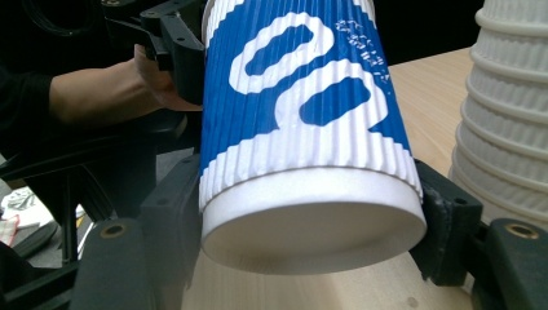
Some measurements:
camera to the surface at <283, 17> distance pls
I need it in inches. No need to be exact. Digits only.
3
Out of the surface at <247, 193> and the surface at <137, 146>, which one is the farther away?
surface at <137, 146>
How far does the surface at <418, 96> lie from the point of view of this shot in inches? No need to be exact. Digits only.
15
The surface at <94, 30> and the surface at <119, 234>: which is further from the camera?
surface at <94, 30>
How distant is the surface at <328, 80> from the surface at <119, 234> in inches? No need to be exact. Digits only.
2
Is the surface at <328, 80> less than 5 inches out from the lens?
yes
